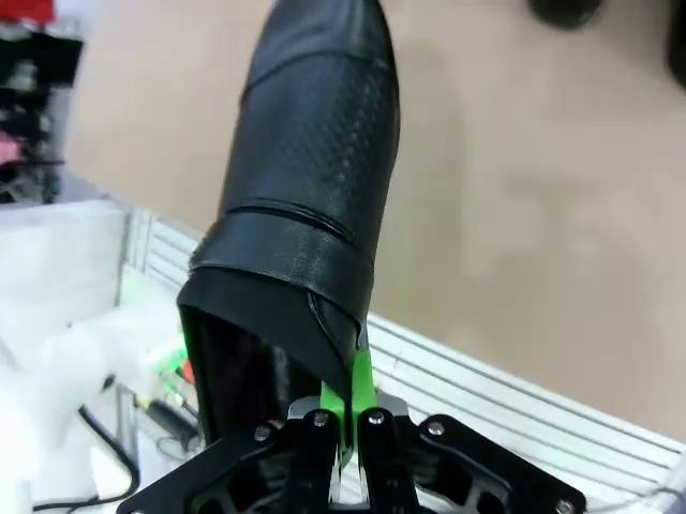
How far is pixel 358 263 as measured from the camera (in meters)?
0.129

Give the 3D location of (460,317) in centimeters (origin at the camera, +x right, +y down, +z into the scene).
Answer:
(10.2, 4.6, 32.5)

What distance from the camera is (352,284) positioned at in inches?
4.94

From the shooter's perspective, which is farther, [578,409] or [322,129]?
[578,409]

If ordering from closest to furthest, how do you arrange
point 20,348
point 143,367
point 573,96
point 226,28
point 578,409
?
point 573,96 < point 226,28 < point 578,409 < point 143,367 < point 20,348

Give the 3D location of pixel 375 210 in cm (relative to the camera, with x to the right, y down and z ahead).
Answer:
(1.2, -2.0, 14.1)

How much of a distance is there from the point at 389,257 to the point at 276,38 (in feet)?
0.739

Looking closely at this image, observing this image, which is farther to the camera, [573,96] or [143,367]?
[143,367]

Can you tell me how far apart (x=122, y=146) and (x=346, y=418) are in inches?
19.45

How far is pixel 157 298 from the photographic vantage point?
2.040 ft

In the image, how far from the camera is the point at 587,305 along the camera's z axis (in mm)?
279

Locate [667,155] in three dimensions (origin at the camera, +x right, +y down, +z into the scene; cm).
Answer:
(26.7, -9.0, 22.9)

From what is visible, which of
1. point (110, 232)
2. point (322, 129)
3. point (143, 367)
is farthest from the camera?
point (110, 232)

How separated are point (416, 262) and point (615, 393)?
0.227 m

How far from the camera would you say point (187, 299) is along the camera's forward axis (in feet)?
0.381

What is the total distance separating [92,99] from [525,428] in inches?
30.86

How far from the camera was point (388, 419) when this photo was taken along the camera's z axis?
102 millimetres

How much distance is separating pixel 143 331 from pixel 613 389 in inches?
25.16

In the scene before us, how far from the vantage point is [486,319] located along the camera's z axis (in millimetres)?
317

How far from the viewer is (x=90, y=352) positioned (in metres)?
0.475

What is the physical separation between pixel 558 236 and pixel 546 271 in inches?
1.23

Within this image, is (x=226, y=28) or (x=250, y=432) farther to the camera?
(x=226, y=28)

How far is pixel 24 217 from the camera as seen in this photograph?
4.172 ft
